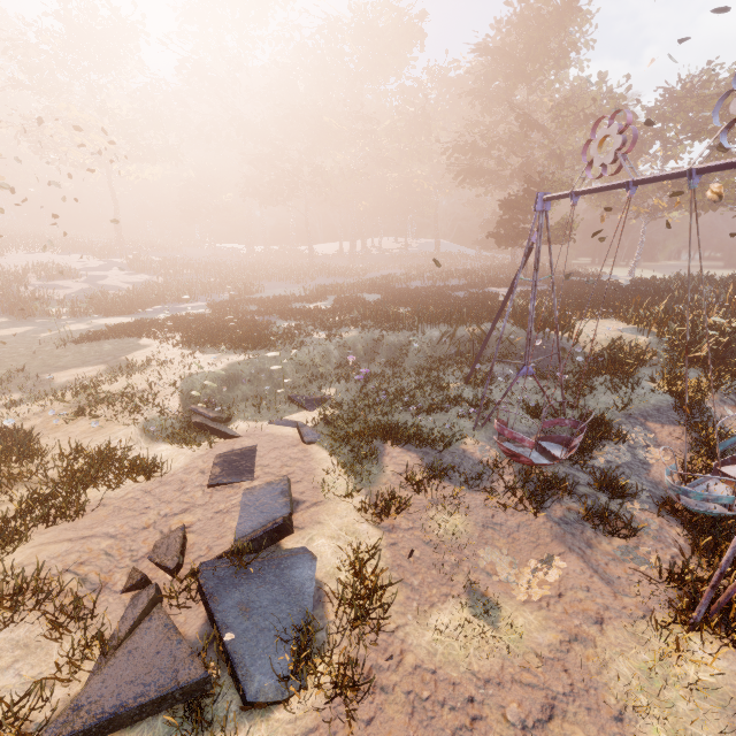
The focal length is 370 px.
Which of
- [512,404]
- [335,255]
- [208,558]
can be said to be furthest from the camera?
[335,255]

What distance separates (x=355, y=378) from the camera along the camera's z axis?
13375 millimetres

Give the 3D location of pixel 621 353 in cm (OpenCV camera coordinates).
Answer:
(980, -56, 1422)

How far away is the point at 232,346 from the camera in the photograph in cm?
1691

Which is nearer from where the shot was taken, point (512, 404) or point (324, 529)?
point (324, 529)

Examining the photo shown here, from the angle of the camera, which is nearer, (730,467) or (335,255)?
(730,467)

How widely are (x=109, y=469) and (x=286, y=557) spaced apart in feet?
19.2

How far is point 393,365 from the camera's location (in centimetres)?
1678

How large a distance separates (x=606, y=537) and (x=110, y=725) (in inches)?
317

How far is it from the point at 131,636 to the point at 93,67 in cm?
5902

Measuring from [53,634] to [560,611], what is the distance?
24.1 ft

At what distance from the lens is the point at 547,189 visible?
29.3 meters

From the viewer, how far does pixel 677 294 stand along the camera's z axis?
2123 cm

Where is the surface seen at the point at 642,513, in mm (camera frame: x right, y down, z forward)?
(5631, 2986, 7555)

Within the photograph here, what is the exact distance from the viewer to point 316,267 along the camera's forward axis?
5344 centimetres

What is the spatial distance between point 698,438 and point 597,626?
7075 millimetres

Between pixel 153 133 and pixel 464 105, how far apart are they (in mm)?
52267

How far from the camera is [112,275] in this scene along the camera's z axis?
38.5 m

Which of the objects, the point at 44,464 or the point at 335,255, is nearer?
the point at 44,464

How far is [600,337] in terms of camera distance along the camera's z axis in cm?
1582

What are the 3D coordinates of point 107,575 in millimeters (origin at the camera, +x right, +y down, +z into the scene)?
(-4443, 3541, 6277)

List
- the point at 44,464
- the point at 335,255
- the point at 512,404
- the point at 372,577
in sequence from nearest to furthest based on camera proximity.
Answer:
the point at 372,577
the point at 44,464
the point at 512,404
the point at 335,255

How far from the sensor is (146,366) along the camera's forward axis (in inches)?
587
